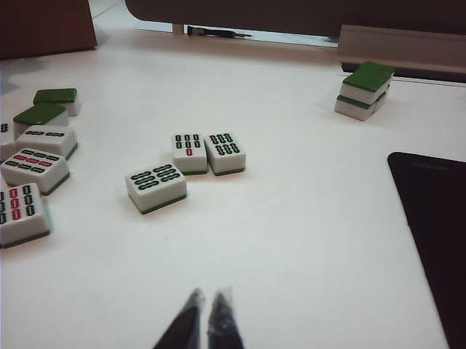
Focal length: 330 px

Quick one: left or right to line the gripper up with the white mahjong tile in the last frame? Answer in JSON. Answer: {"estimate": "left"}
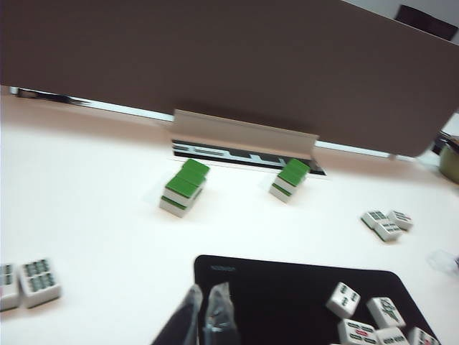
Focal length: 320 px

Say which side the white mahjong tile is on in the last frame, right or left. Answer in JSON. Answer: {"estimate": "right"}
